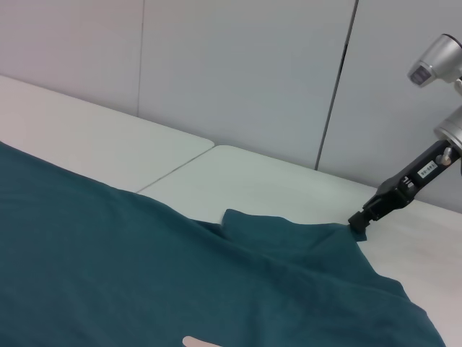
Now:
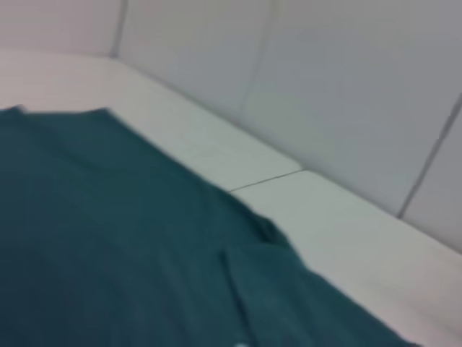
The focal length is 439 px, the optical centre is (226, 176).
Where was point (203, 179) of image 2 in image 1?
[109, 186]
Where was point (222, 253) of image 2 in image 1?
[142, 262]
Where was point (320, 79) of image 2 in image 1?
[208, 49]
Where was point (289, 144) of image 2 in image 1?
[196, 123]
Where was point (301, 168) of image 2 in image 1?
[213, 145]
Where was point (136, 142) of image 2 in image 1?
[24, 165]
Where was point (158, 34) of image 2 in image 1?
[27, 38]
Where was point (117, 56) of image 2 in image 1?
out of view
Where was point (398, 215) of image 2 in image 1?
[315, 167]
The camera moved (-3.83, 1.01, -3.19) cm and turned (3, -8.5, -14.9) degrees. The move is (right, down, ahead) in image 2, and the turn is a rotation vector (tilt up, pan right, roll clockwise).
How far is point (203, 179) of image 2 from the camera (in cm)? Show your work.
Match in image 1: (109, 186)
Lens distortion: small
Without the rotation = (109, 186) rotated by (-3, 8.5, 14.9) degrees = (174, 187)
Shift in x = 174 - 203 = -29 px
Pixels from centre = 174 - 226 = -52 px
Depth = (focal length · move right - pixels from centre · move ahead) / shift = (439 · (-3.83) - (-52) · (-3.19)) / (-29) = (-1681.37 - 165.88) / (-29) = -1847.25 / (-29) = 63.7 cm
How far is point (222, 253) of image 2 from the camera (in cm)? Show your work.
Match in image 1: (142, 262)
Lens distortion: small
Without the rotation = (142, 262) rotated by (-3, 8.5, 14.9) degrees = (185, 268)
Shift in x = 185 - 222 = -37 px
Pixels from centre = 185 - 226 = -41 px
Depth = (focal length · move right - pixels from centre · move ahead) / shift = (439 · (-3.83) - (-41) · (-3.19)) / (-37) = (-1681.37 - 130.79) / (-37) = -1812.16 / (-37) = 49.0 cm
